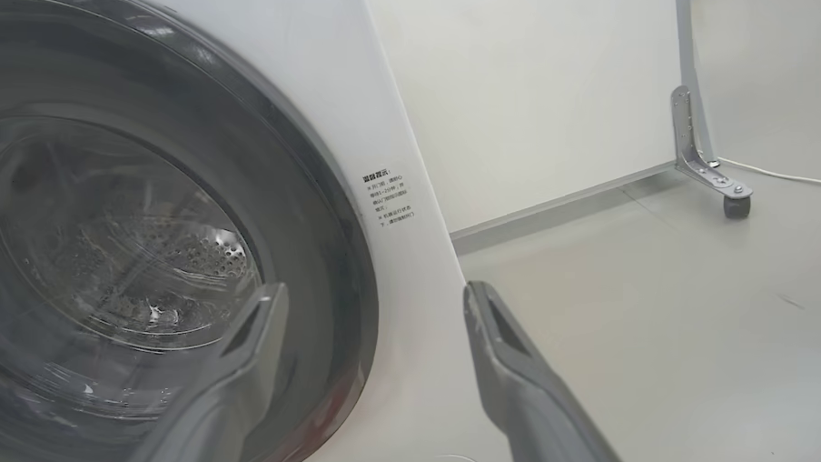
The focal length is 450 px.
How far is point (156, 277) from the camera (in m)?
0.44
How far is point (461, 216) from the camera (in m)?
1.01
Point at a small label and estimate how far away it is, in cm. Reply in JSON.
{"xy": [388, 194], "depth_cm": 35.1}
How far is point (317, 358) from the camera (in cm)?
39.3
